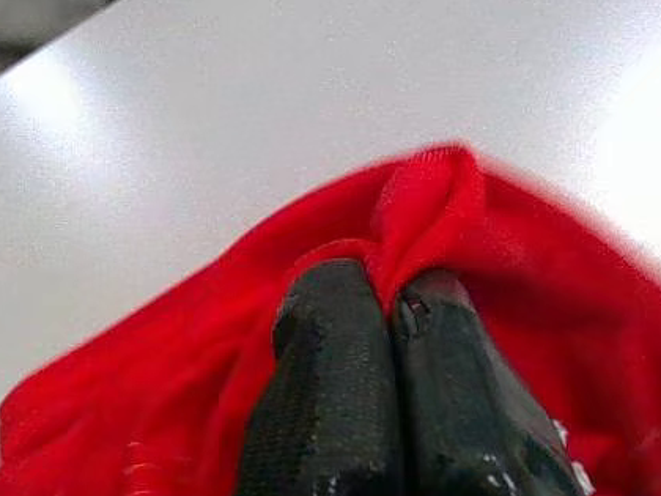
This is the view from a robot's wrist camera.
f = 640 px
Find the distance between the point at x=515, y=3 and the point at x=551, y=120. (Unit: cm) They're about 9.2 centimetres apart.
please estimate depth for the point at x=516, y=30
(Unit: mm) 296 millimetres from the camera.
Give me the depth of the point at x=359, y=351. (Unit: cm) Depth: 6.7 centimetres.
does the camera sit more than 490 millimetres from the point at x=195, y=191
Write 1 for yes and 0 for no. 0
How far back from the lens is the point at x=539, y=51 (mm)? About 281 millimetres.
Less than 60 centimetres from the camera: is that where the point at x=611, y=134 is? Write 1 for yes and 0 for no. 1
